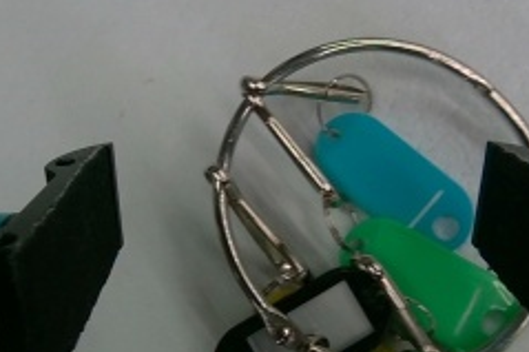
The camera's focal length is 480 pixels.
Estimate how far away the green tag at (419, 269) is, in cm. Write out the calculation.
Actual size ≈ 4.3 cm
Edges: (364, 222), (498, 337)
Apparent size = √((498 - 364)² + (337 - 222)²) = 177 px
Depth = focal length · actual size / apparent size = 480 · 4.3 / 177 = 11.7 cm
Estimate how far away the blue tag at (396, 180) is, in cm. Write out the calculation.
Actual size ≈ 2.1 cm
Edges: (372, 213), (418, 151)
Apparent size = √((418 - 372)² + (213 - 151)²) = 77 px
Depth = focal length · actual size / apparent size = 480 · 2.1 / 77 = 13.1 cm
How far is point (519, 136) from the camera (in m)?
0.134
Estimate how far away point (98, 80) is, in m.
0.162
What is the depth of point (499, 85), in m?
0.138
